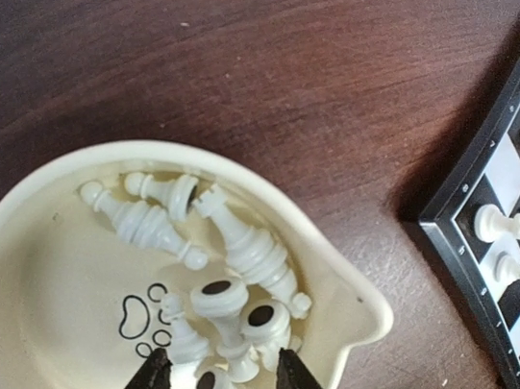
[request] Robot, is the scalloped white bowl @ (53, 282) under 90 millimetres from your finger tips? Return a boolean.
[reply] True
